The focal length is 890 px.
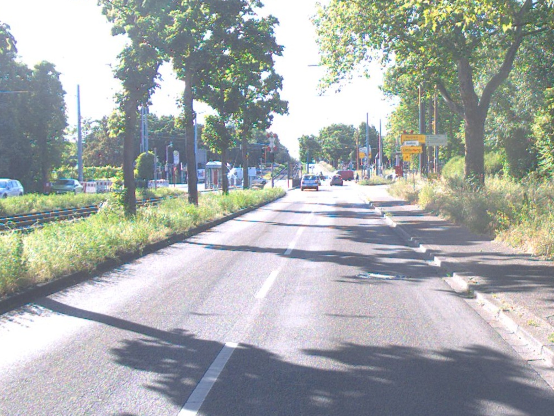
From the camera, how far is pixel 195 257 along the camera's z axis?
16494mm

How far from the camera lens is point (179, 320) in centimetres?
948

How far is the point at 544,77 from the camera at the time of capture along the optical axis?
147ft

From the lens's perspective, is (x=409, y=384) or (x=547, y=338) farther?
(x=547, y=338)

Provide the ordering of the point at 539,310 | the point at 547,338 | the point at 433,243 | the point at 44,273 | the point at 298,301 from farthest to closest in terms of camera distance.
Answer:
1. the point at 433,243
2. the point at 44,273
3. the point at 298,301
4. the point at 539,310
5. the point at 547,338

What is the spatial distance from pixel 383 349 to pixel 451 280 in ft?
17.4

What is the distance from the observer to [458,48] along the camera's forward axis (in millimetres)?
27079

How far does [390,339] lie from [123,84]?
16.0 metres

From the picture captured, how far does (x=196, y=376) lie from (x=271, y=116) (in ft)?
157

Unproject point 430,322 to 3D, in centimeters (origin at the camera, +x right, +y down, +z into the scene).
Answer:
(159, 113, 915)

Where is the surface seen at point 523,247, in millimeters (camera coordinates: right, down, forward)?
(4601, 713, 16314)

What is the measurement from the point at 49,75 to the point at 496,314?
2807 inches

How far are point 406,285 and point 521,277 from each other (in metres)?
1.59

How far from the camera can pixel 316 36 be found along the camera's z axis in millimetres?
35136

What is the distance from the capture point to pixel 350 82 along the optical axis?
115 ft

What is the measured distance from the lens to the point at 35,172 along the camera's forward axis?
76.1 metres

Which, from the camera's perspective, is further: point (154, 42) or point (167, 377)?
point (154, 42)

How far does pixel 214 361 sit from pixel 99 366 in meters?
0.91

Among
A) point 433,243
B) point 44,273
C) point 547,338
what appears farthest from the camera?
point 433,243

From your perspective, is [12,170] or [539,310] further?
[12,170]

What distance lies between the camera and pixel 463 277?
12.7 m

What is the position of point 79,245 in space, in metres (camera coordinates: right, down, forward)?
(-3.01, 0.54, 14.05)

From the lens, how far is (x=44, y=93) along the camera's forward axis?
76067 millimetres
